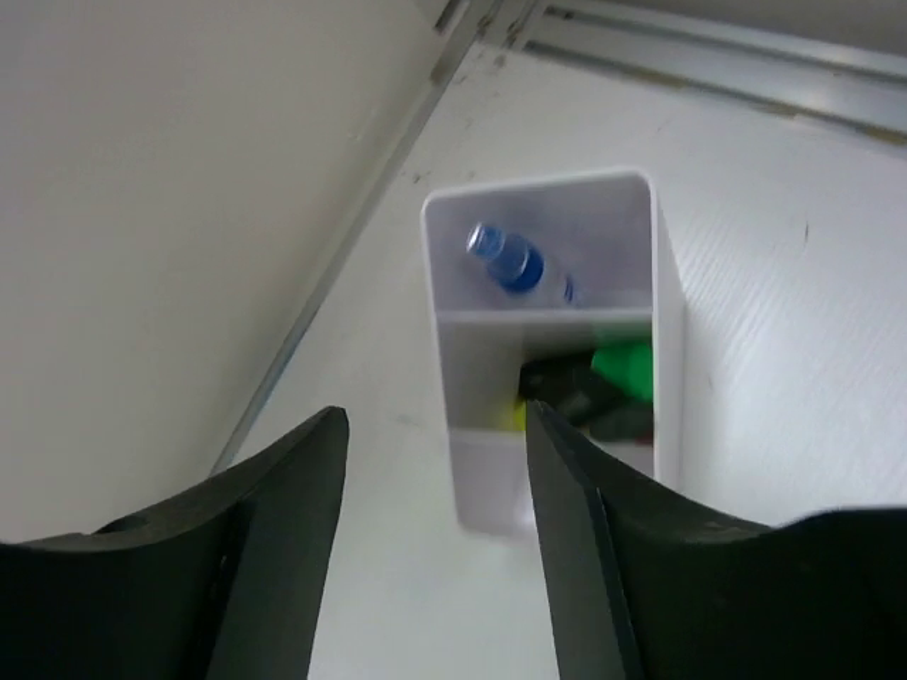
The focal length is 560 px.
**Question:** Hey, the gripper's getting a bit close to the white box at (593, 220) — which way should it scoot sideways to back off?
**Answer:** left

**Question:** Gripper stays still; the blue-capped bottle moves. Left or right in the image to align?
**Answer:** left

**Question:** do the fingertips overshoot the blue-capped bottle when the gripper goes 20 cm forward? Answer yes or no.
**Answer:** yes

